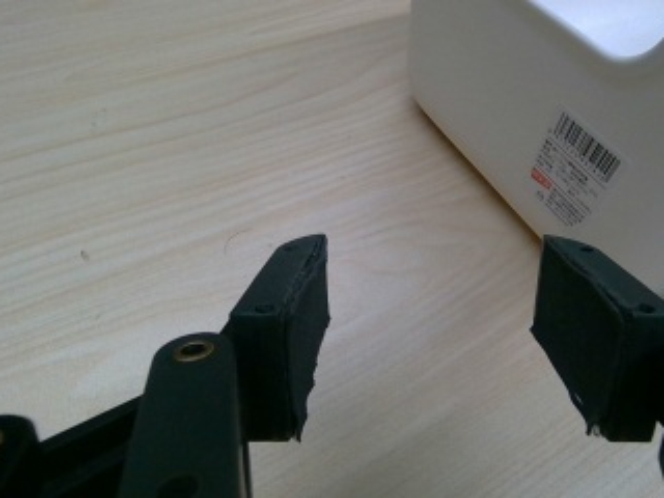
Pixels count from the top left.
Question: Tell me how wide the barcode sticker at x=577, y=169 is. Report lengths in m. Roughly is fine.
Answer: 0.03 meters

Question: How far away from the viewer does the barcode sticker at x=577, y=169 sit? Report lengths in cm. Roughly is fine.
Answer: 14 centimeters

